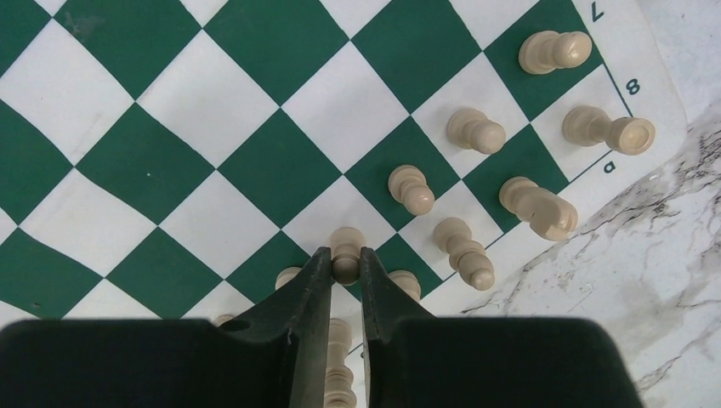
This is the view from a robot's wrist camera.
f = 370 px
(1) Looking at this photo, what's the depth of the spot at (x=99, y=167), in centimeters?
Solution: 14.5 cm
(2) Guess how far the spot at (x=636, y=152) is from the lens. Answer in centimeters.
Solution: 13.2 cm
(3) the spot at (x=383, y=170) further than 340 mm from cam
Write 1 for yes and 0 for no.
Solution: 0
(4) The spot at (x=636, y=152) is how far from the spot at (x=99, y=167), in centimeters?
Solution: 20.5 cm
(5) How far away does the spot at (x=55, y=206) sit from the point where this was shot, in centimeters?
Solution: 15.0 cm
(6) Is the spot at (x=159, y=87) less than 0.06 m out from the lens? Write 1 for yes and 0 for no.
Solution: 0
